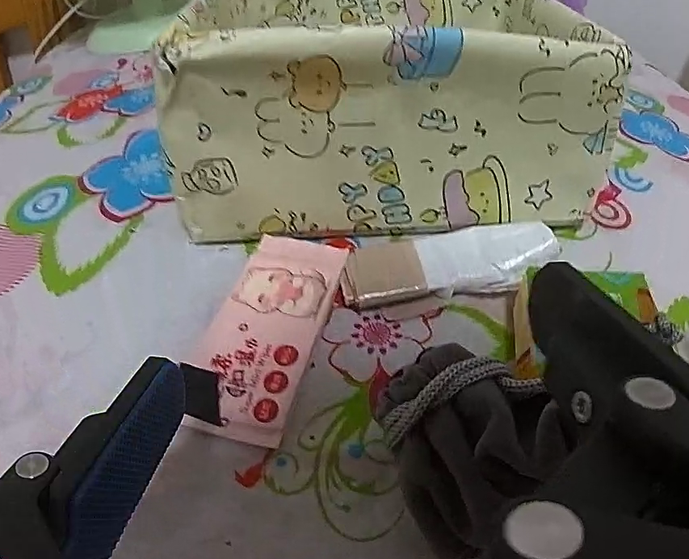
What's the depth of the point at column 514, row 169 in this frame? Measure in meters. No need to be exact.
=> 0.21 meters
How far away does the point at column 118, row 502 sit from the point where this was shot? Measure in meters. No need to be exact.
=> 0.08 meters
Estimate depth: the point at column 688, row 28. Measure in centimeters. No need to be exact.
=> 65 centimeters
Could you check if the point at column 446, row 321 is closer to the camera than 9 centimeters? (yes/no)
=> no
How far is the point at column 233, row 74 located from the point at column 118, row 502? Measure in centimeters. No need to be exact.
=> 14 centimeters
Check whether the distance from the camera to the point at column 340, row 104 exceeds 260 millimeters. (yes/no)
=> no
